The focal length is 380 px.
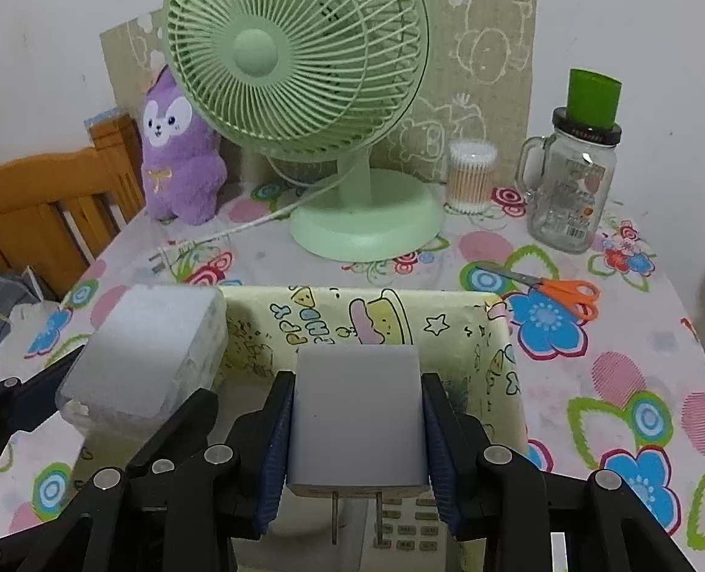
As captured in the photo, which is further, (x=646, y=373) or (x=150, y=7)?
(x=150, y=7)

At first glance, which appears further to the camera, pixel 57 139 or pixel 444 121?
pixel 57 139

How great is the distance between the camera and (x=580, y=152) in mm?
287

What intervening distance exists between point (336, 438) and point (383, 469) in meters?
0.02

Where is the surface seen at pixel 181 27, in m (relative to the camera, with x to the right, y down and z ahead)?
(-0.134, -0.202, 0.220)

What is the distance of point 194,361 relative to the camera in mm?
141

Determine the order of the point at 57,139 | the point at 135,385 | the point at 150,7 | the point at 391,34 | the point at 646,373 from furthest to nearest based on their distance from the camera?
the point at 57,139 → the point at 150,7 → the point at 646,373 → the point at 391,34 → the point at 135,385

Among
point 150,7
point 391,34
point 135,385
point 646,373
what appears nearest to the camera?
point 135,385

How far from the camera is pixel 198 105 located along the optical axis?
0.28 metres

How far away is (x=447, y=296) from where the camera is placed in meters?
0.19

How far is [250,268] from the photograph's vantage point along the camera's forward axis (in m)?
0.38

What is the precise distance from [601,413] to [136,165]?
2.137 feet

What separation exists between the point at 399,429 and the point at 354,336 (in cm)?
11.2

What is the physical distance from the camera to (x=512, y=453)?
73 millimetres

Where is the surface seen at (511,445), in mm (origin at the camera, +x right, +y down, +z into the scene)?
(63, 63, 130)

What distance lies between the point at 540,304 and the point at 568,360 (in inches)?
2.47

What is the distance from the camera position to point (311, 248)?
15.17 inches

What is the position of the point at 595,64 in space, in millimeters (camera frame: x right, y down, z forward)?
(295, -272, 329)

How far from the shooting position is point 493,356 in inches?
6.55

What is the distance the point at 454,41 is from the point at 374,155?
0.615ft

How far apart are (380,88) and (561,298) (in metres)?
0.24

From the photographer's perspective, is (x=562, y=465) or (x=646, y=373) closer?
(x=562, y=465)

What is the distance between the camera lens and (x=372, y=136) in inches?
10.65
